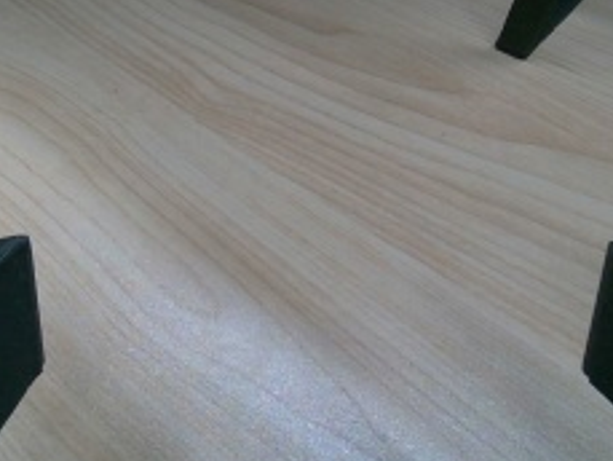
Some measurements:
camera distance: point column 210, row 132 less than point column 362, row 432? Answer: No
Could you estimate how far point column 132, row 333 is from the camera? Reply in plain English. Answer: Point column 132, row 333 appears at a camera distance of 3.9 inches.
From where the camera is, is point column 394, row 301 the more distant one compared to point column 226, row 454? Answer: Yes
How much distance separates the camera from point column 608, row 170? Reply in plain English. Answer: Point column 608, row 170 lies at roughly 5.9 inches from the camera.
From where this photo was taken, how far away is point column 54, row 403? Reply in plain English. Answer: The z-distance from the camera to point column 54, row 403 is 3.5 inches.
